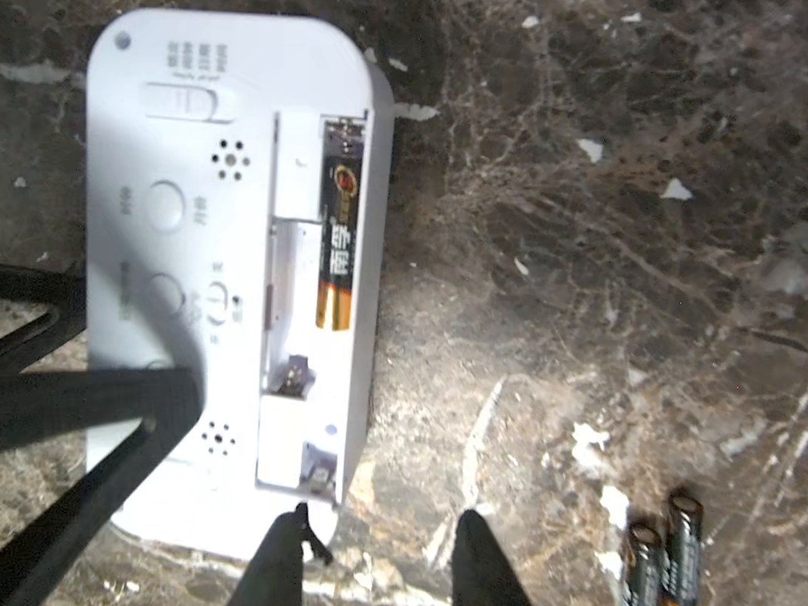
For alignment with the white alarm at <205, 265>, how should the TCP move sideways and vertically in the tool frame, in metres? left by 0.045, up by 0.025
Looking at this photo, what's the depth of the white alarm at <205, 265>, in metres? 0.131
